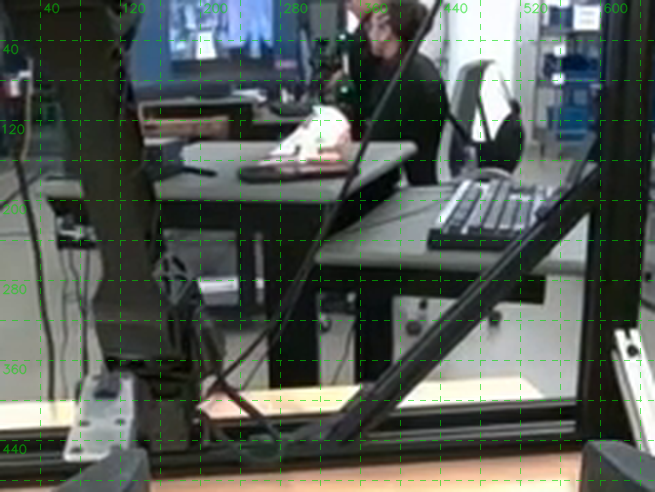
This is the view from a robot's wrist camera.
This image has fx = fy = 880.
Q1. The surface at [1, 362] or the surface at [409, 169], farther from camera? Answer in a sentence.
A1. Measured from the camera, the farther of the surface at [1, 362] and the surface at [409, 169] is the surface at [1, 362].

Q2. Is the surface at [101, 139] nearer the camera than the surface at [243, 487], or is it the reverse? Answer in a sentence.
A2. Comparing how far the surface at [101, 139] and the surface at [243, 487] are from the camera, the nearer is the surface at [101, 139].

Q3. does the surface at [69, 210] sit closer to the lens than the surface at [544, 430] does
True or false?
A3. False.

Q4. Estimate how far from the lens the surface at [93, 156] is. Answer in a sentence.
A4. Seen from the camera, the surface at [93, 156] lies at a depth of 58.0 cm.

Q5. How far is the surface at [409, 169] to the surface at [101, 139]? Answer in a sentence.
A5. Measured in 3D, the distance from the surface at [409, 169] to the surface at [101, 139] is 143.3 cm.

